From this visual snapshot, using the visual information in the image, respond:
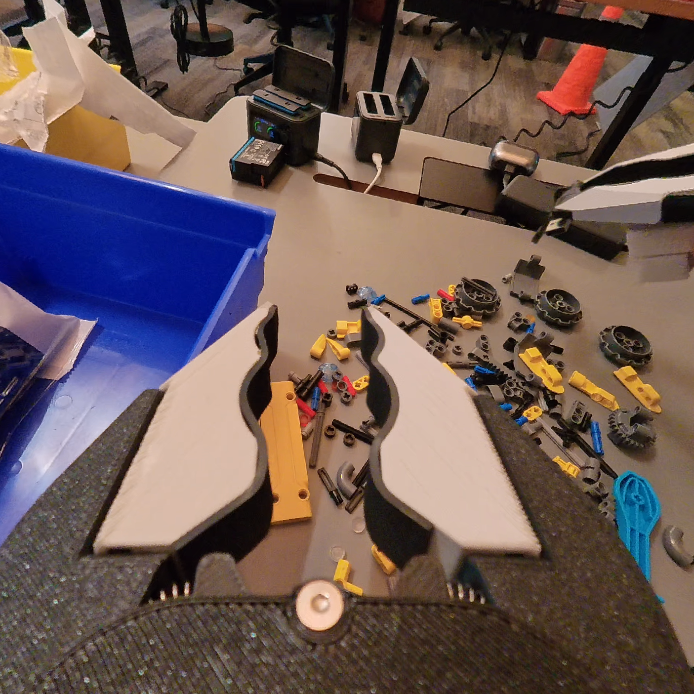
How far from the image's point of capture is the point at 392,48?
3.139 metres

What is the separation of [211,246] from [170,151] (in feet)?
1.116

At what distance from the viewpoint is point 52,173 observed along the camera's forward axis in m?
0.226

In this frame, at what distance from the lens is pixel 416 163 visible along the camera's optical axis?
19.50 inches

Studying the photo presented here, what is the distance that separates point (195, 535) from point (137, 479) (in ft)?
0.058

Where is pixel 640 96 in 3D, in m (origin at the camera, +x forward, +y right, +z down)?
(1.632, 1.138, -0.975)

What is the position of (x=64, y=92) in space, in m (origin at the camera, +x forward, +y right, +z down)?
(0.344, -0.251, -0.226)

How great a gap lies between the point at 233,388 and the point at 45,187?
235 mm

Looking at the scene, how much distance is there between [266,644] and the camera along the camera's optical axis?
0.047m

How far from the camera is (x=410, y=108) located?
0.444 meters

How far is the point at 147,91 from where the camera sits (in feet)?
6.790

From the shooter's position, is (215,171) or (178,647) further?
(215,171)

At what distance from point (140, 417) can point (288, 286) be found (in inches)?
10.11

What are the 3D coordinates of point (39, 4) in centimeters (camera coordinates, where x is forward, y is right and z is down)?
(192.0, -152.3, -169.1)

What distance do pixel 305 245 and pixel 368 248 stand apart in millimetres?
59

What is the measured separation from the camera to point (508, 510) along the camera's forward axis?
2.74 inches

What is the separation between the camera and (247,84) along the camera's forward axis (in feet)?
7.623

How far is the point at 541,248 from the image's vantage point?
0.416m

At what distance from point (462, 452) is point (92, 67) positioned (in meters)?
0.459
